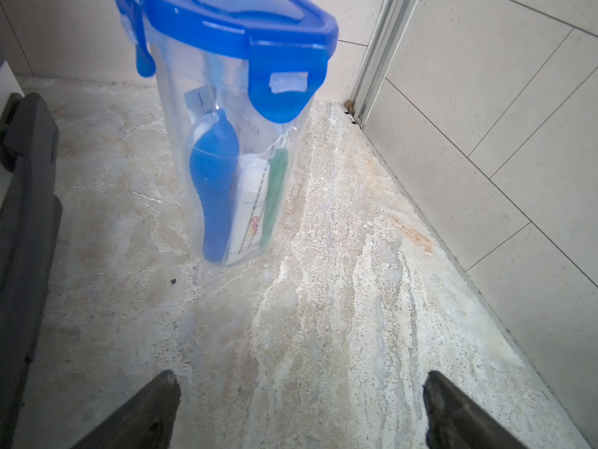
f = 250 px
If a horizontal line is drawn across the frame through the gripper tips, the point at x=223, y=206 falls above it.
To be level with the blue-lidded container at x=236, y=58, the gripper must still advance 4.3cm.
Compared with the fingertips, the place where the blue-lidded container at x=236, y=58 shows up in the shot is higher.
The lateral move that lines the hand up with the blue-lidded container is 1.9cm to the left.
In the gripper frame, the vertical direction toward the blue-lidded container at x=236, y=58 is up.
